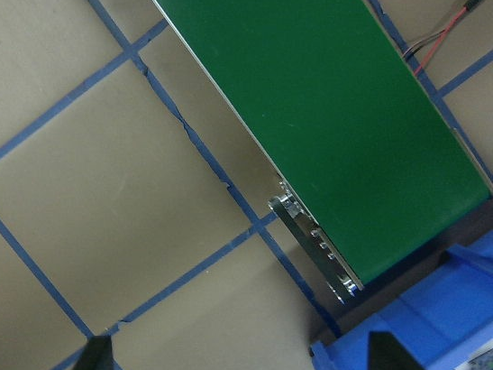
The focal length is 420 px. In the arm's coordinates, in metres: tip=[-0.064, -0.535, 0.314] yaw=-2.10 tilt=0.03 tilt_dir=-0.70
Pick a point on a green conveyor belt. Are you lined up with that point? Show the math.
Green conveyor belt: at (297, 53)
Spot straight below the gripper: (216, 220)
Offset right in the picture ≈ 0.075 m
Offset up in the picture ≈ 0.164 m
Picture right, in the arm's axes = (cos(yaw), sin(yaw)) = (cos(-2.10), sin(-2.10)) = (-0.505, -0.863)
Picture up, in the arm's axes = (-sin(yaw), cos(yaw)) = (0.863, -0.505)
Move = offset right · picture right + offset up · picture up = 0.075 · (-0.505, -0.863) + 0.164 · (0.863, -0.505) = (0.104, -0.148) m
Goal = tip + move = (-0.064, -0.535) + (0.104, -0.148) = (0.040, -0.683) m
Length of the move = √(0.104² + (-0.148)²) = 0.181 m
Lined up (within 0.02 m)? 0.181 ≥ 0.02, so no
